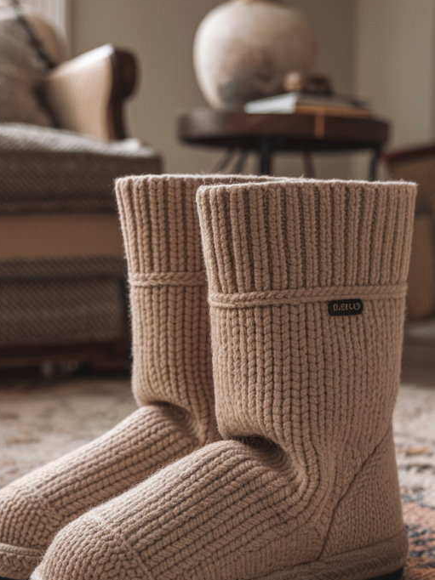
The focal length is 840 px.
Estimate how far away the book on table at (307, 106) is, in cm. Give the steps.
Endpoints: (244, 104), (369, 108)
Physical size ~ 25.7 cm
Apparent size = sqrt((369 - 244)**2 + (108 - 104)**2) = 125 px
Depth = focal length * physical size / apparent size = 840 * 25.7 / 125 = 172.7 cm
